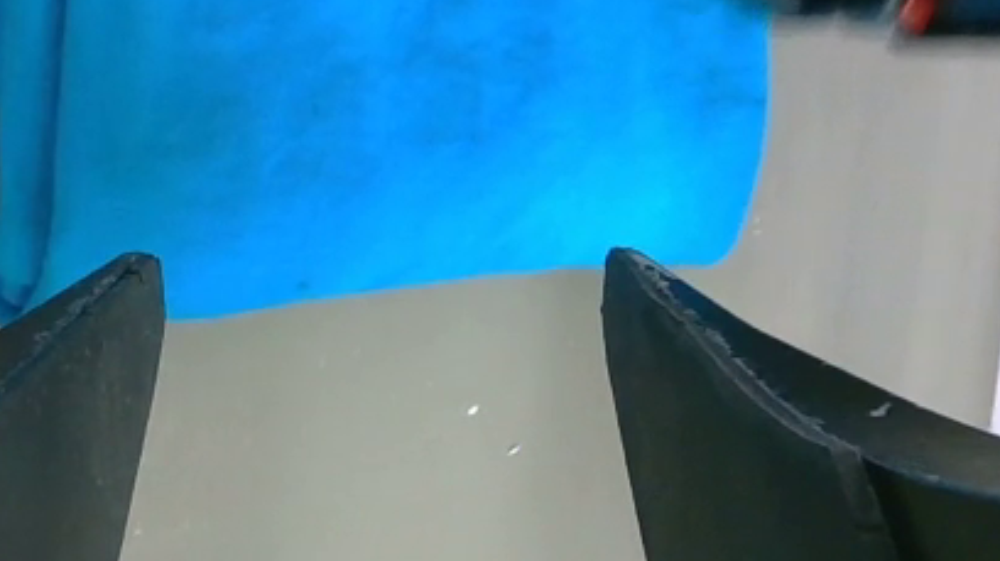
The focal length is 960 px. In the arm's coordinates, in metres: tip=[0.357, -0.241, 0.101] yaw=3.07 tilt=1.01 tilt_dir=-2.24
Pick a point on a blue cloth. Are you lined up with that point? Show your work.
Blue cloth: pixel (324, 30)
Where the gripper would land, going straight down: (210, 234)
Offset right in the image ≈ 0.034 m
Offset up in the image ≈ 0.041 m
Image right, in the arm's axes = (cos(yaw), sin(yaw)) = (cos(3.07), sin(3.07)) = (-0.997, 0.072)
Image up, in the arm's axes = (-sin(yaw), cos(yaw)) = (-0.072, -0.997)
Move = offset right × image right + offset up × image up = 0.034 × (-0.997, 0.072) + 0.041 × (-0.072, -0.997) = (-0.037, -0.038) m
Target = tip + move = (0.357, -0.241) + (-0.037, -0.038) = (0.320, -0.279) m
Distance to move = √((-0.037)² + (-0.038)²) = 0.053 m
Lined up (within 0.02 m)? 0.053 ≥ 0.02, so no
